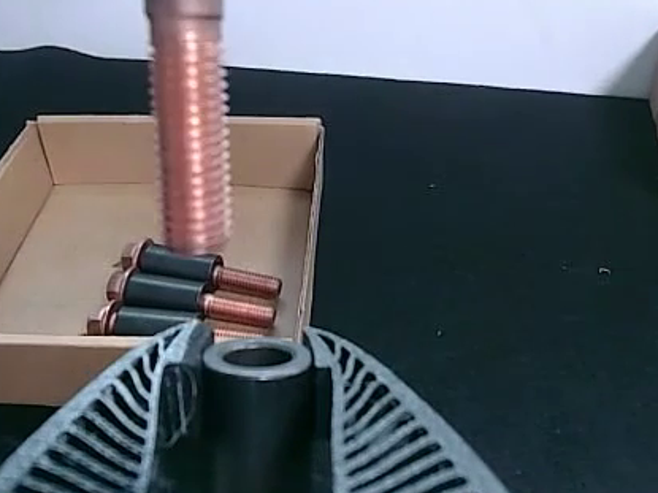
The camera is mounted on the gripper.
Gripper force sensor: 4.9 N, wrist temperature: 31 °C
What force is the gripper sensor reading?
It reads 4.9 N.
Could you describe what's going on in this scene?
A gripper with pale ribbed fingers is holding a dark hollow cylinder, and a blurry copper-coloured threaded rod hangs down close to the camera. Behind them, an open cardboard box on a black surface holds three copper-coloured bolts fitted with dark sleeves. A pale wall runs along the back.
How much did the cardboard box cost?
I can't tell what the box cost from a photo.
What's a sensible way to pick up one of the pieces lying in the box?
Grip it around its smooth dark middle section rather than the threads, and lift it slowly so it doesn't knock its neighbours.
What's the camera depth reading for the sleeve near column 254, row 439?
117 mm
